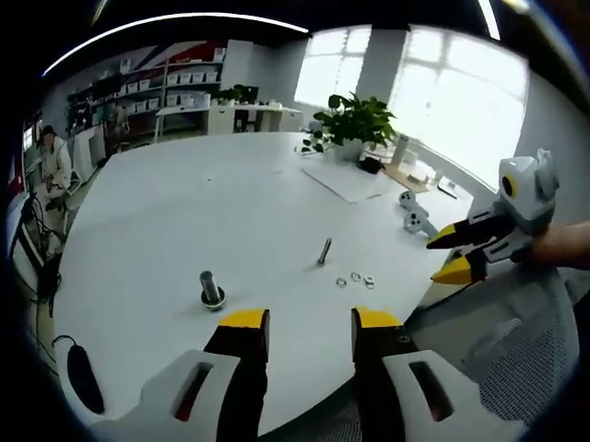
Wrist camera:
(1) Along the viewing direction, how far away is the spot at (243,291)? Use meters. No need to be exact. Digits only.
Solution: 0.28
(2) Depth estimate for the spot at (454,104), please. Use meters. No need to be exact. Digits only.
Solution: 1.57
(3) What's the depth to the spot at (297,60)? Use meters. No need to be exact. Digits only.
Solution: 3.40
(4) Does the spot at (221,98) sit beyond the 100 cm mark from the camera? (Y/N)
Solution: Y.
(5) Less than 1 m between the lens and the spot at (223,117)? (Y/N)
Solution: N.
